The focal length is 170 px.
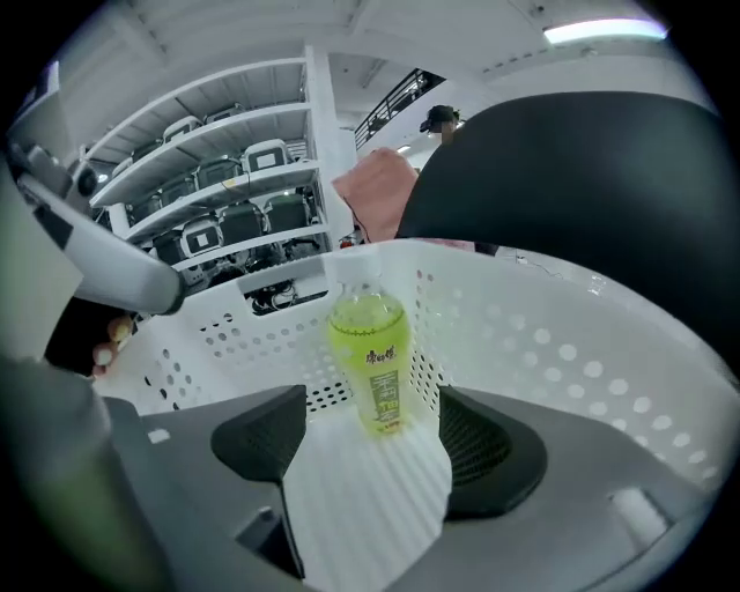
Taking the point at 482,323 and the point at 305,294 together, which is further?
the point at 305,294

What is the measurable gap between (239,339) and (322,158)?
159.1 centimetres

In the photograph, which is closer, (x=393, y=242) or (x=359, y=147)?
(x=393, y=242)

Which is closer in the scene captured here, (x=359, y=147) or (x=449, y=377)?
(x=449, y=377)

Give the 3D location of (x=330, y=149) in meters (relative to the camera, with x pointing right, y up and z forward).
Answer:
(-0.334, 1.243, 1.151)

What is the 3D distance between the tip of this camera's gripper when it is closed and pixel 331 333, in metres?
0.041

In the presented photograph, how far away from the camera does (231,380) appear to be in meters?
0.151

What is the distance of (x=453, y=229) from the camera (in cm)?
17.1

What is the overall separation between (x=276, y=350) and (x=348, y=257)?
0.388 feet

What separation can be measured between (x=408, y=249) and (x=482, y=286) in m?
0.080

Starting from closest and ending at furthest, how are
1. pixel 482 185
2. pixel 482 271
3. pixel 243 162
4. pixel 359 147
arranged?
pixel 482 271 → pixel 482 185 → pixel 243 162 → pixel 359 147

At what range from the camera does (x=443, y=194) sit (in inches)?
6.93

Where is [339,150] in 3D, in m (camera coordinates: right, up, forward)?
(-0.263, 1.259, 1.187)

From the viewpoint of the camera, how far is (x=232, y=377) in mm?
151

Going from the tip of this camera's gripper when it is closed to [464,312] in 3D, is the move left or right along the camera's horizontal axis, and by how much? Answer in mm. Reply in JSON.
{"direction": "right", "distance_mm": 75}

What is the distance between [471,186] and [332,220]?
4.662ft

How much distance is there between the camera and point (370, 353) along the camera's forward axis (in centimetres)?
10.8

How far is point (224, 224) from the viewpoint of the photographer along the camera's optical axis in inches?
34.88

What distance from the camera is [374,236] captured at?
34.12 inches

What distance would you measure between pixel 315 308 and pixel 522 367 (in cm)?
16.8

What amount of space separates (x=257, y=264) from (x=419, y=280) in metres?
1.445

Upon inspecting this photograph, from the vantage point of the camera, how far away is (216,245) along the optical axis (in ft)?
3.215

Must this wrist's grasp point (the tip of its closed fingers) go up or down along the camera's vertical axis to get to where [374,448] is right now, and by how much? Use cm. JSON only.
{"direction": "down", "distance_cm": 12.3}

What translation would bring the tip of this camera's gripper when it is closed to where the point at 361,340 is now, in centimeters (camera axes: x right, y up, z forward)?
(0.1, 2.8, 0.1)

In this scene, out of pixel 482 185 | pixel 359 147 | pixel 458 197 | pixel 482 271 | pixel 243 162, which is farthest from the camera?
pixel 359 147

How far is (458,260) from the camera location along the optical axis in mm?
115

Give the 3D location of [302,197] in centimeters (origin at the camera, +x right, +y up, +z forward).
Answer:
(-47.5, 72.2, 106.4)
